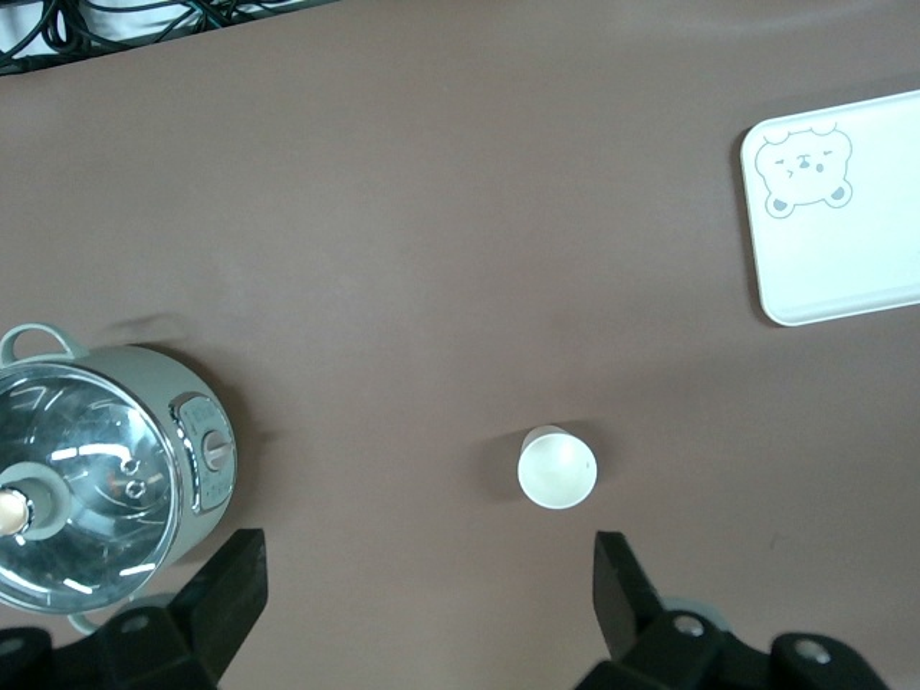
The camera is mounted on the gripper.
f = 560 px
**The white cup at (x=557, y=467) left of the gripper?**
No

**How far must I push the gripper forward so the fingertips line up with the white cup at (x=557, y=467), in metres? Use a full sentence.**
To be level with the white cup at (x=557, y=467), the gripper must still advance 0.376 metres.

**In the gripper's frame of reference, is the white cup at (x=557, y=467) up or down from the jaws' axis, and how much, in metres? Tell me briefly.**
It's 0.085 metres down in the gripper's frame.

